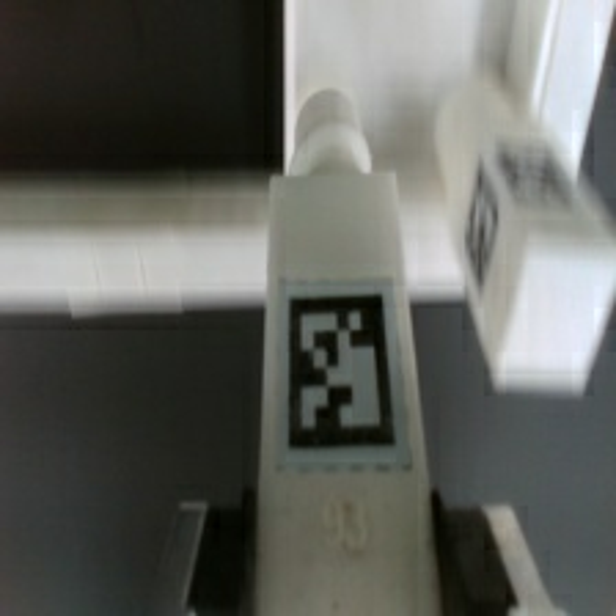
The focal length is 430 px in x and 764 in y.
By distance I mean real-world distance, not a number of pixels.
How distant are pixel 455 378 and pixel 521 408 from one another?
0.047 metres

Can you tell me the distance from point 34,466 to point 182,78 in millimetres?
179

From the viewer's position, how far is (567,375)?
0.141 m

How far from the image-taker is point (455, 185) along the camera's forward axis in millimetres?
180

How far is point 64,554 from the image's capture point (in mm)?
300

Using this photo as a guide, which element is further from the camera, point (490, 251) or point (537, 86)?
point (537, 86)

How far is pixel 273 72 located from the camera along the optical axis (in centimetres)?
19.4

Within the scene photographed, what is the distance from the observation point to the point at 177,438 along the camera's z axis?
267 millimetres

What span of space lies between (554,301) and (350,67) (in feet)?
0.333

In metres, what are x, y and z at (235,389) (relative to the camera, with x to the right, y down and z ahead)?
(-0.046, 0.029, 0.256)

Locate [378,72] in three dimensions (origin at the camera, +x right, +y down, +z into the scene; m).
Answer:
(0.029, -0.058, 0.194)

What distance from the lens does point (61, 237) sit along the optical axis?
0.189 meters

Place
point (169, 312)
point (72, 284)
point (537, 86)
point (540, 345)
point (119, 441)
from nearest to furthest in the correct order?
1. point (540, 345)
2. point (537, 86)
3. point (72, 284)
4. point (169, 312)
5. point (119, 441)

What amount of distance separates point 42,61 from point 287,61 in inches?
4.35

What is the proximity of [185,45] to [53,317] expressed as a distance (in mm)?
116

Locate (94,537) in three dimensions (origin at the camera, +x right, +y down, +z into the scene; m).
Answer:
(-0.147, 0.089, 0.295)

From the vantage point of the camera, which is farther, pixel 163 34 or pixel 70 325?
pixel 70 325

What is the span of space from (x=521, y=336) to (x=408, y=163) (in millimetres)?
88

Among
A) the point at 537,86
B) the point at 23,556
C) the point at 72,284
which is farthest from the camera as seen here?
the point at 23,556

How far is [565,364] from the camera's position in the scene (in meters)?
0.140

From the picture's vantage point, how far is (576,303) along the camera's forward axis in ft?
0.433

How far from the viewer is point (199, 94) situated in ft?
0.644

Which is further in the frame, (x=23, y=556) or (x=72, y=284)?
(x=23, y=556)
